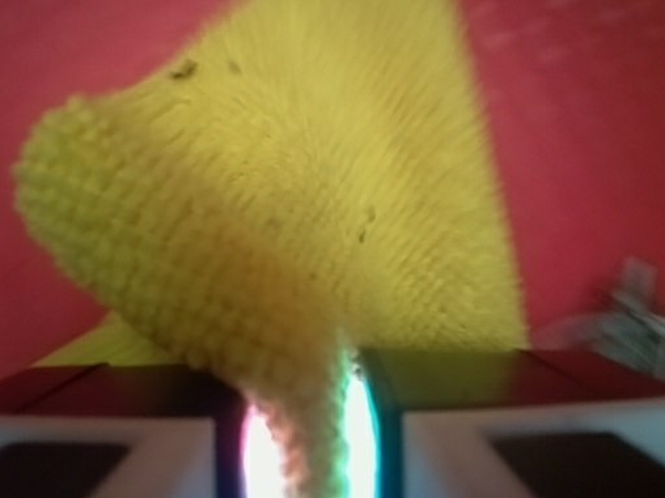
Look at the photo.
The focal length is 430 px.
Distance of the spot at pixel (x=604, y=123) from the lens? 10.0 cm
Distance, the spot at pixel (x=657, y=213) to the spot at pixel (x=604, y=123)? 2.6 cm
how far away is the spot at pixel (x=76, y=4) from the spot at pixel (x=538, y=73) 9.9 cm
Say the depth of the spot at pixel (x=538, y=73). 9.6 cm
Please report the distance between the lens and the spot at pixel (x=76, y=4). 7.7 cm
